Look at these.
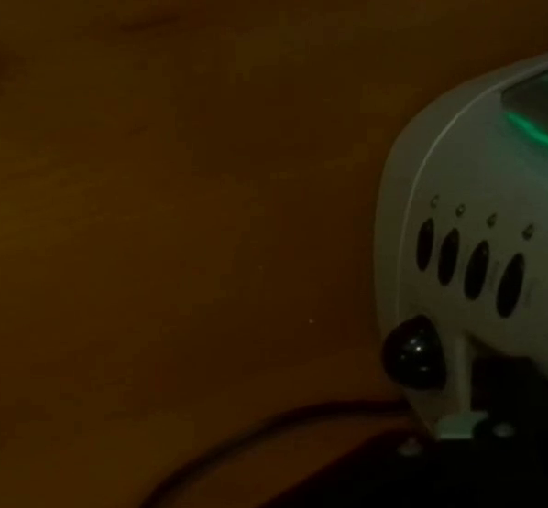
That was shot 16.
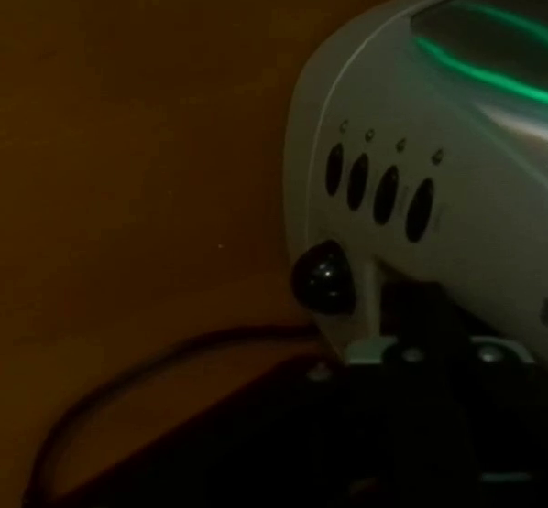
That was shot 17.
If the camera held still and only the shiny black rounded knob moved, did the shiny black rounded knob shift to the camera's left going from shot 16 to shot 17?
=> yes
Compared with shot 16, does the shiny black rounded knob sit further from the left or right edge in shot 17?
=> right
